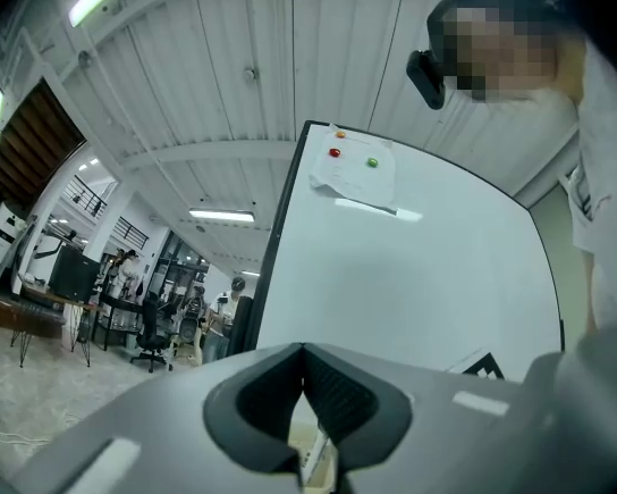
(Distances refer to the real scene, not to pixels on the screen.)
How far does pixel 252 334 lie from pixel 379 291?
0.21 metres

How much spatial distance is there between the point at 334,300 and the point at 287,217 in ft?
0.56

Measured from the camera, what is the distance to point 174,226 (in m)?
3.09

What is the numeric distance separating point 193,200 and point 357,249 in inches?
131.36

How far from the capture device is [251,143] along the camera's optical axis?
170.1 cm

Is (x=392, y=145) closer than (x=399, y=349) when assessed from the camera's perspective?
No

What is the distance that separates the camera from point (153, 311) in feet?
5.65

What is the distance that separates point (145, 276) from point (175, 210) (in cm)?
192.7

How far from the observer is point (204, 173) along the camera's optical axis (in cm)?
216.5

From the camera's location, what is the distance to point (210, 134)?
5.395 ft

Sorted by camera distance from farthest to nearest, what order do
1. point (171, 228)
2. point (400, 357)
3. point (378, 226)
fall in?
point (171, 228)
point (378, 226)
point (400, 357)

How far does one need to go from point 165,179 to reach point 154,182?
0.879ft

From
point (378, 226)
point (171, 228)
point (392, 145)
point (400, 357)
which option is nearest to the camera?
point (400, 357)

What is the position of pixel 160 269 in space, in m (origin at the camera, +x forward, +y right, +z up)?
(3.544, -3.803, -0.511)

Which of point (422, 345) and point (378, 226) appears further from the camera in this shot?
point (378, 226)

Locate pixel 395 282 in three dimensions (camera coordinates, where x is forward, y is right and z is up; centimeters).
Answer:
(27.8, 15.2, -6.0)

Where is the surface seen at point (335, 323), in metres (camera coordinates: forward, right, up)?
(0.242, 0.041, -0.115)

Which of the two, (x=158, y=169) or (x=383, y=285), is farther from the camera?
(x=158, y=169)

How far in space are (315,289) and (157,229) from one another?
17.029ft

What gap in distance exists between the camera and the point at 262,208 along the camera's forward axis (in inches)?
108.11

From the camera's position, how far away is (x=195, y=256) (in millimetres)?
3816

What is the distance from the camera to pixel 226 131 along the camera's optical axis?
161.0cm

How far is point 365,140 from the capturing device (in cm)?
47.2
